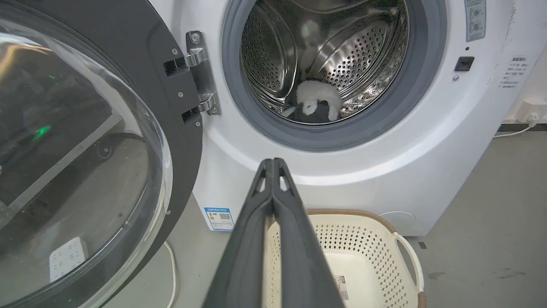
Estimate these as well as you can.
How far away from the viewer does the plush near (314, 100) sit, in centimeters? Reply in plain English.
The estimated depth of the plush near (314, 100) from the camera is 57.4 cm.
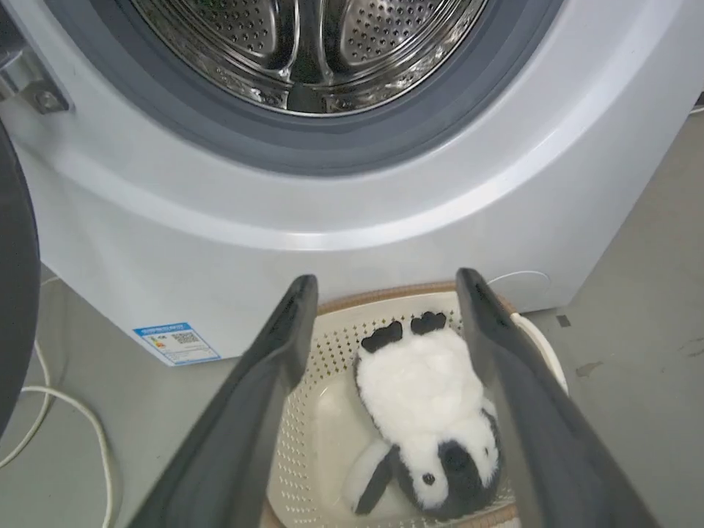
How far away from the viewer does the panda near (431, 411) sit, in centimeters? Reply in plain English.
The estimated depth of the panda near (431, 411) from the camera is 38.0 cm.
